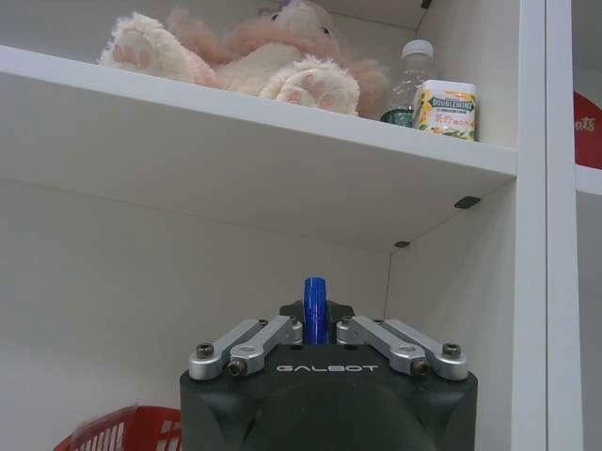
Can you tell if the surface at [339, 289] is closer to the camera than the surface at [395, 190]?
No
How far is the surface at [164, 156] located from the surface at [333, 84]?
140 millimeters
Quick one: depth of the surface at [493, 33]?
289 millimeters
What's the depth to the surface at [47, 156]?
334 millimeters
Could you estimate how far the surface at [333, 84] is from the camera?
251 millimeters
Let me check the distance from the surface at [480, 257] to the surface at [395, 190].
74 millimeters
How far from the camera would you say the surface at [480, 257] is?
246 millimeters
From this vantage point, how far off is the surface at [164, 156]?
287 millimeters
